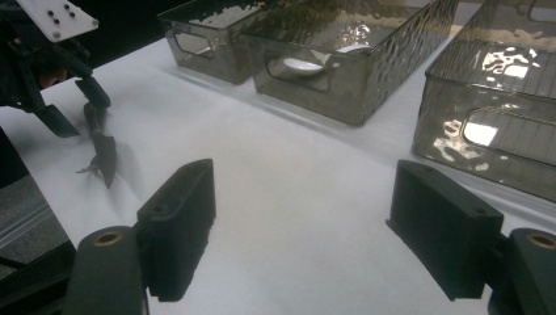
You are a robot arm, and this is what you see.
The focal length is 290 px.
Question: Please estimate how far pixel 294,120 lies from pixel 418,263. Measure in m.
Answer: 0.185 metres

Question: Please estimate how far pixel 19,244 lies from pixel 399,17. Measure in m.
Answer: 1.445 metres

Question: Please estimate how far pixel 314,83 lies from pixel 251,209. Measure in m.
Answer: 0.141 metres

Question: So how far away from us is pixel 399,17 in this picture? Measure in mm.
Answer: 441 millimetres

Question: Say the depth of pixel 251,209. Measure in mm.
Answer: 234 millimetres

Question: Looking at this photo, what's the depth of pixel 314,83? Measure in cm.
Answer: 28.7 centimetres

